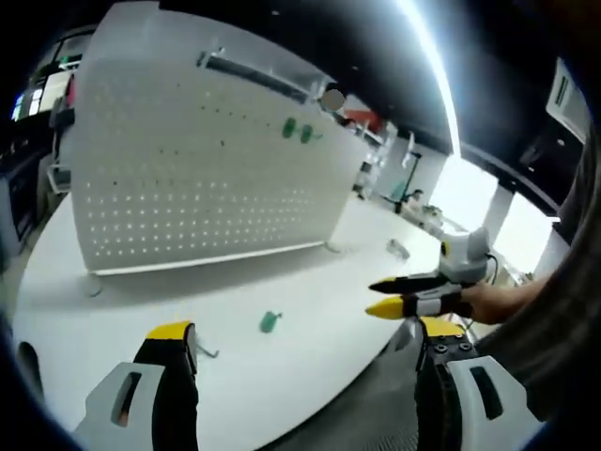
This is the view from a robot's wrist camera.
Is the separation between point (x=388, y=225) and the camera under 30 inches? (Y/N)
N

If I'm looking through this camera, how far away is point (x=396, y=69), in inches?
83.5 inches

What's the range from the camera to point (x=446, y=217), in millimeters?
4187 millimeters

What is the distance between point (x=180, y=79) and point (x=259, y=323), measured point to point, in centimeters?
41.7 centimeters

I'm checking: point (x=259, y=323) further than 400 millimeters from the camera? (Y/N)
N

